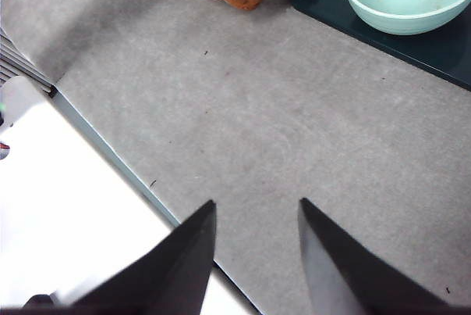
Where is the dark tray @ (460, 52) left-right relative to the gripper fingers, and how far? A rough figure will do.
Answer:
About 18 centimetres to the right, I think.
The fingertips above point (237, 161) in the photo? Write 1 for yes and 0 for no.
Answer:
0.
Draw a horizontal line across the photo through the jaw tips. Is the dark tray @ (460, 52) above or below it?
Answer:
The dark tray @ (460, 52) appears above the jaw tips in the photo.
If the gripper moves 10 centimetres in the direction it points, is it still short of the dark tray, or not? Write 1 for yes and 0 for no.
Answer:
1
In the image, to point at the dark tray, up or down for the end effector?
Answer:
Up, in the image.
